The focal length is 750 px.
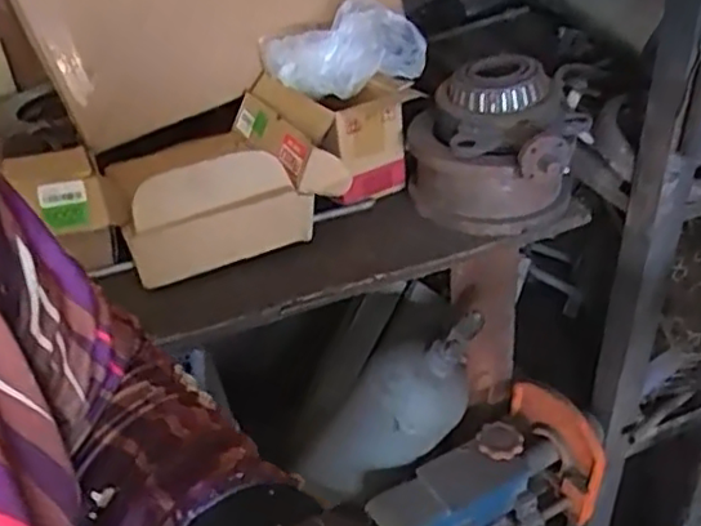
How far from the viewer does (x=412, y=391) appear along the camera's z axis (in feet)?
3.45

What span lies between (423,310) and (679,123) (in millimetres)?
507

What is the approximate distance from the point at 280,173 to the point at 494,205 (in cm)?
27.9

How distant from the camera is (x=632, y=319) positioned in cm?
97.1

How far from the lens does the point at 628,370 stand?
101.3 cm

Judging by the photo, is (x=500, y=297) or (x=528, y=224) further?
(x=500, y=297)

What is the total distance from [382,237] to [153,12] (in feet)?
1.71

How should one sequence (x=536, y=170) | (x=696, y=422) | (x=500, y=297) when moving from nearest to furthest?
(x=536, y=170) < (x=500, y=297) < (x=696, y=422)

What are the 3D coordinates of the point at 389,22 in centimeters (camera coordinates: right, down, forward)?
(5.4, -32.6, 101.0)

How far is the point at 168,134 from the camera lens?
114.7 centimetres

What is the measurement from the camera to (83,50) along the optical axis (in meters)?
1.15

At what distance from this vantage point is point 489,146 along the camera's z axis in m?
0.92

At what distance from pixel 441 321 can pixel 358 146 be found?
1.135 ft

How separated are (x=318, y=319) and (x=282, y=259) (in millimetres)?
374

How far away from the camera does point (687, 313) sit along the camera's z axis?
1.21m

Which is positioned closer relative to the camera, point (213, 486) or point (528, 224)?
point (213, 486)

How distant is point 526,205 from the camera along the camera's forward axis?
3.069 ft

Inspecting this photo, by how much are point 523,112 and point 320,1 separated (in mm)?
388

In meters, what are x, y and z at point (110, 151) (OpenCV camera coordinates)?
(-0.361, -0.168, 1.140)

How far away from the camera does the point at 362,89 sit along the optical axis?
3.436ft

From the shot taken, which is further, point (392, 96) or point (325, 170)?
point (392, 96)

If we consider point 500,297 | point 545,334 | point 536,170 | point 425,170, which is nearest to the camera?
point 536,170

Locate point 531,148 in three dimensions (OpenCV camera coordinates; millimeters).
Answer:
(208, -131, 846)
